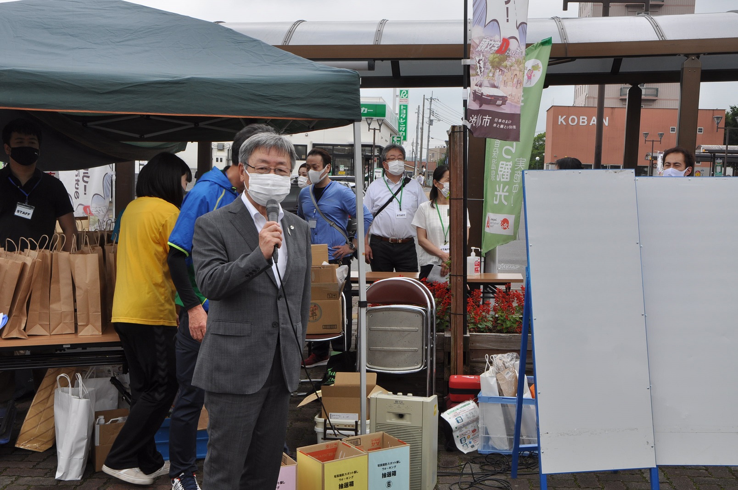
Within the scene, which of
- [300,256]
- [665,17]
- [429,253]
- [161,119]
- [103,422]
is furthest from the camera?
[665,17]

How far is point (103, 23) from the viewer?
14.2 feet

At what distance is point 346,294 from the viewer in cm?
615

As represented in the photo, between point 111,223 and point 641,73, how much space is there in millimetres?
7991

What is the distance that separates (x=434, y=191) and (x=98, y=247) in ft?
11.6

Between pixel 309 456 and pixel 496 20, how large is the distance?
3555 millimetres

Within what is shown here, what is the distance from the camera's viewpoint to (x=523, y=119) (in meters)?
7.11

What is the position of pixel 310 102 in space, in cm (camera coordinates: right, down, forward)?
(-35, -85, 371)

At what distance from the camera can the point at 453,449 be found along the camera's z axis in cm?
453

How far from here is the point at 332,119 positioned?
387 centimetres

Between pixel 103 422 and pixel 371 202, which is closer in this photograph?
pixel 103 422

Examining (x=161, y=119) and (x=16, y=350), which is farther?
(x=161, y=119)

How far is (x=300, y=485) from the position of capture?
3359mm

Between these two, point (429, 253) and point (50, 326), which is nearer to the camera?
point (50, 326)

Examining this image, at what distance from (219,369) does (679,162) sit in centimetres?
491

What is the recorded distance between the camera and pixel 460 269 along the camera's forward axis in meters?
4.98

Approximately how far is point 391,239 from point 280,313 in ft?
14.2

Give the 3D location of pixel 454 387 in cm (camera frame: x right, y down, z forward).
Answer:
(64, 108, 471)

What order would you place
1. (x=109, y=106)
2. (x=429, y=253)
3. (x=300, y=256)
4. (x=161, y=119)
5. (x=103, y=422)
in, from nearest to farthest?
(x=300, y=256) → (x=109, y=106) → (x=103, y=422) → (x=161, y=119) → (x=429, y=253)

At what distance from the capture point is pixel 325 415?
166 inches

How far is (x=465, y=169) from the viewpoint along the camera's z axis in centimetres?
497

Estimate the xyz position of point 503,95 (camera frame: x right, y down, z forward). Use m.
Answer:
(1.10, -1.22, 5.07)

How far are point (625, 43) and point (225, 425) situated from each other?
286 inches
